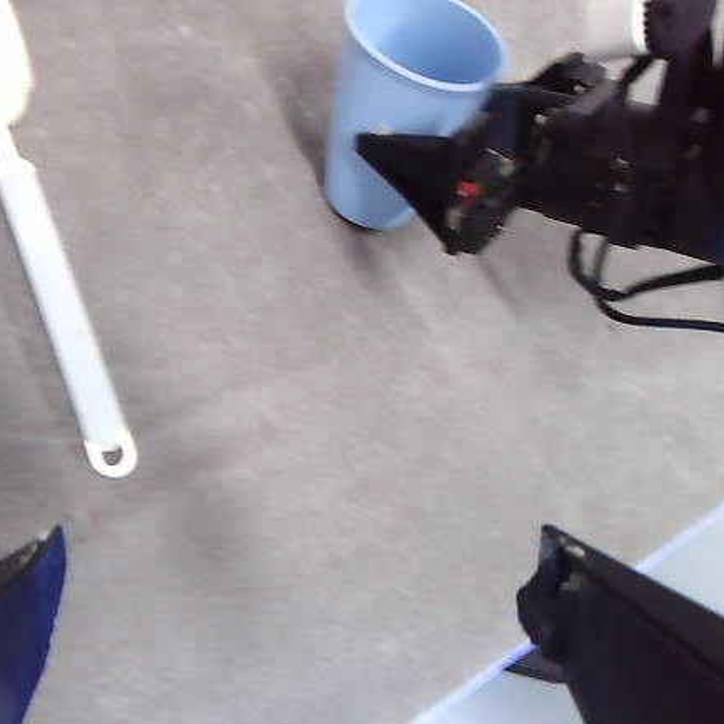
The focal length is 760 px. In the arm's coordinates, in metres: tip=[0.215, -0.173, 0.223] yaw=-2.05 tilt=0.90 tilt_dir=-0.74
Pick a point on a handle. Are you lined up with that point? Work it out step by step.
Handle: at (97, 409)
Where the gripper would land, going straight down: (142, 706)
Gap right in the image: about -0.034 m
Gap up in the image: about 0.124 m
Image right, in the arm's axes = (cos(yaw), sin(yaw)) = (cos(-2.05), sin(-2.05)) = (-0.461, -0.887)
Image up, in the arm's axes = (-sin(yaw), cos(yaw)) = (0.887, -0.461)
Move = gap right * image right + gap up * image up = -0.034 * (-0.461, -0.887) + 0.124 * (0.887, -0.461) = (0.126, -0.027) m
Target = tip + move = (0.215, -0.173) + (0.126, -0.027) = (0.341, -0.200) m
Distance to move = sqrt(0.126^2 + (-0.027)^2) = 0.129 m
Lined up (within 0.02 m)? 0.129 >= 0.02, so no
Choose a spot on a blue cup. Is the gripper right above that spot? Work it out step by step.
Blue cup: at (409, 82)
Where the gripper would land, going straight down: (142, 706)
Gap right in the image: about 0.082 m
Gap up in the image: about 0.259 m
Image right, in the arm's axes = (cos(yaw), sin(yaw)) = (cos(-2.05), sin(-2.05)) = (-0.461, -0.887)
Image up, in the arm's axes = (-sin(yaw), cos(yaw)) = (0.887, -0.461)
Move = gap right * image right + gap up * image up = 0.082 * (-0.461, -0.887) + 0.259 * (0.887, -0.461) = (0.192, -0.192) m
Target = tip + move = (0.215, -0.173) + (0.192, -0.192) = (0.407, -0.365) m
Distance to move = sqrt(0.192^2 + (-0.192)^2) = 0.272 m
Lined up (within 0.02 m)? 0.272 >= 0.02, so no
